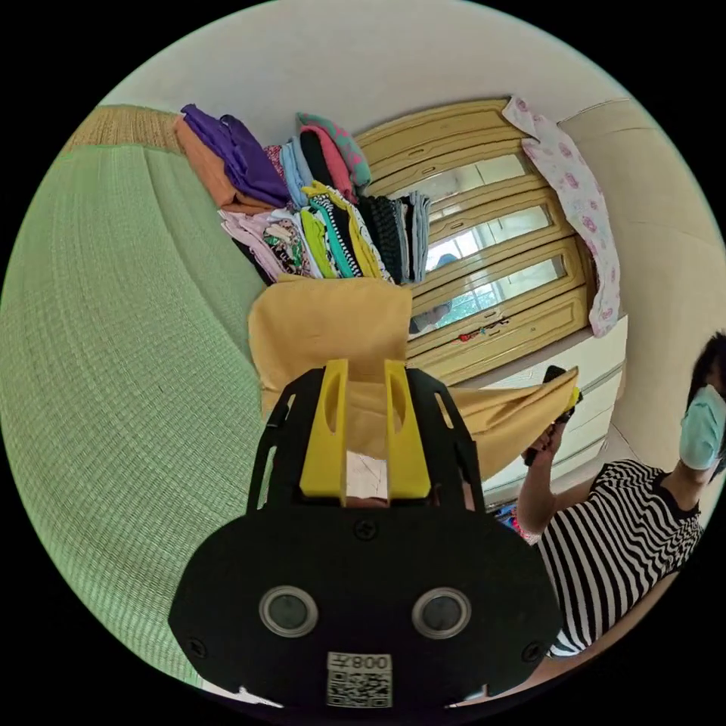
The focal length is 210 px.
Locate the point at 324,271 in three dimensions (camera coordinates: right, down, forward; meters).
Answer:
(-0.100, -0.247, 0.497)

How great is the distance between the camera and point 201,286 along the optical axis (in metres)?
0.290

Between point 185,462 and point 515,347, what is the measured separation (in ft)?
5.976

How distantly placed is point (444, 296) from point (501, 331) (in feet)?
1.672

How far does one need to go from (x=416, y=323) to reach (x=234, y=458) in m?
1.337

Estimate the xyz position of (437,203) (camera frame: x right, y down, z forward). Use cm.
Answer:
(42.9, -98.0, 98.5)

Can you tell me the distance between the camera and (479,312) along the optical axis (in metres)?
1.304

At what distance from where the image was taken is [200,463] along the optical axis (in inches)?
7.57

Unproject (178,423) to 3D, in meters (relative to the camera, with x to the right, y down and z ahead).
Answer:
(-0.218, 0.062, 0.187)

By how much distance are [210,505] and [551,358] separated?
76.98 inches

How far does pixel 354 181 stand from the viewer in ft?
2.248

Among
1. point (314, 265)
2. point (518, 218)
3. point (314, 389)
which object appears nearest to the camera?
point (314, 389)

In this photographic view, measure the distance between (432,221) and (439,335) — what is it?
0.742m

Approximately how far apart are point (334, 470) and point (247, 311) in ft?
1.371

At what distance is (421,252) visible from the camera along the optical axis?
0.865 metres

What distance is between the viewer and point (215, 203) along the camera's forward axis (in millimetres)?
338

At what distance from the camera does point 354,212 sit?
18.93 inches

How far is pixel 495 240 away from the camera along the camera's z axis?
105.4 centimetres

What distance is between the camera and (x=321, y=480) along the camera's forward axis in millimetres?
64

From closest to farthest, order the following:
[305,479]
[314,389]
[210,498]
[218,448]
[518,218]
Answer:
[305,479], [314,389], [210,498], [218,448], [518,218]

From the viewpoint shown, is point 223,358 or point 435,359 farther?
point 435,359

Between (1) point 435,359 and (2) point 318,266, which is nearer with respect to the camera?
(2) point 318,266
